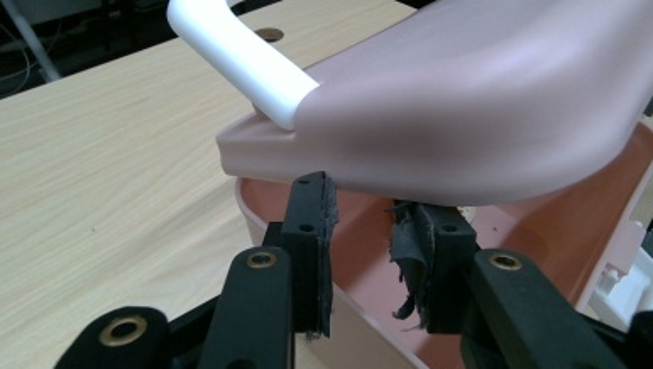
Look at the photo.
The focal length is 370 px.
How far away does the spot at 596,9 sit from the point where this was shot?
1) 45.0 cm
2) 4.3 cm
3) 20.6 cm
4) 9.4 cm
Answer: 4
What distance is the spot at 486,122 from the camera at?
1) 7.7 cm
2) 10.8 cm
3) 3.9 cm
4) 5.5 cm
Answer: 1
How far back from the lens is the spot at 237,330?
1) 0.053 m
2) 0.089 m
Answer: 1
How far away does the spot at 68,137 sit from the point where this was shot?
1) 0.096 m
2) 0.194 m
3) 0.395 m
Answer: 3
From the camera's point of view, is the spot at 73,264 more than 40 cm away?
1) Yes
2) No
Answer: 2
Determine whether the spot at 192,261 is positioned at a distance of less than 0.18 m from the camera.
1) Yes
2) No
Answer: 2
